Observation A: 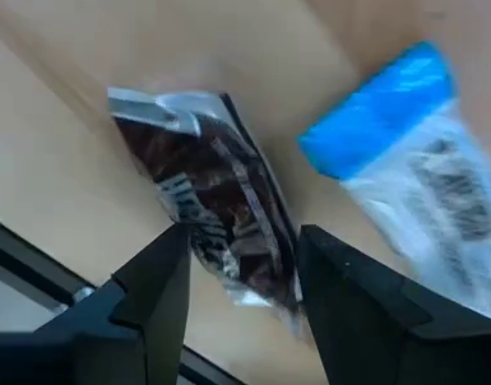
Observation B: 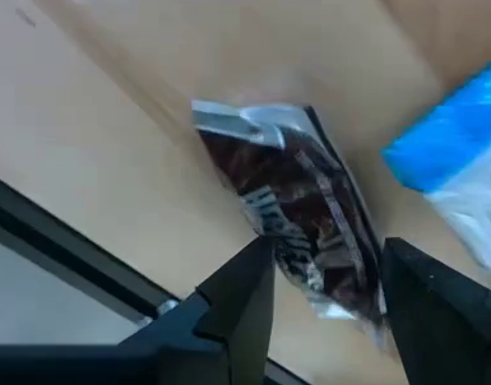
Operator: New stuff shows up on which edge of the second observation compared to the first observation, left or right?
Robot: left
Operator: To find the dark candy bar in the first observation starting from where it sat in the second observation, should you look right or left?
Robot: left
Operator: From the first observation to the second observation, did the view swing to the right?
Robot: no
